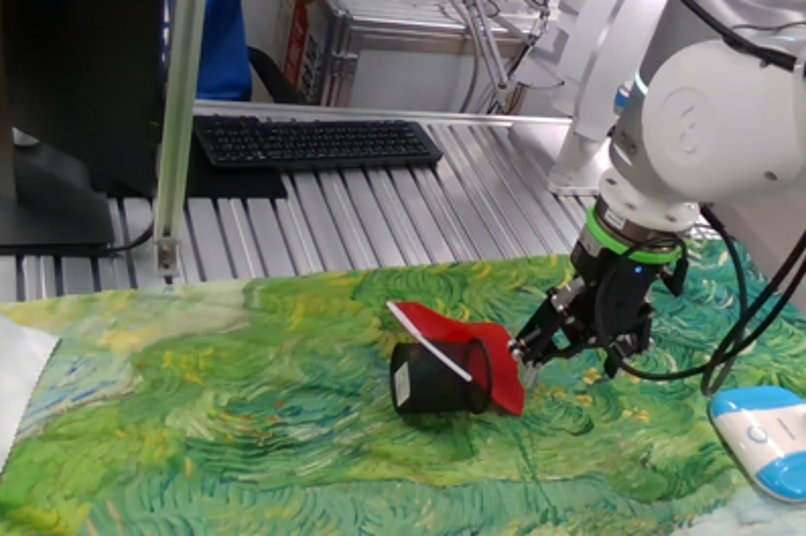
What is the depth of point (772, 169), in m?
0.522
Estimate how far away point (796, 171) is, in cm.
51.4
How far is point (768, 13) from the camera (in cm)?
61.0
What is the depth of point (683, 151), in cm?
56.0
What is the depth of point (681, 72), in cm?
55.4
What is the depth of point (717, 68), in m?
0.536
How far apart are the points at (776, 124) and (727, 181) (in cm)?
4.9
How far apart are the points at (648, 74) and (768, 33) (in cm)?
13.1
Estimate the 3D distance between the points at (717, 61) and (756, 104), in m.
0.038
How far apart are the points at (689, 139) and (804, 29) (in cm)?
12.0
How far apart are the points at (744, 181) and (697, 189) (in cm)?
3.3
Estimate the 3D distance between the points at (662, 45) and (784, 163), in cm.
21.6
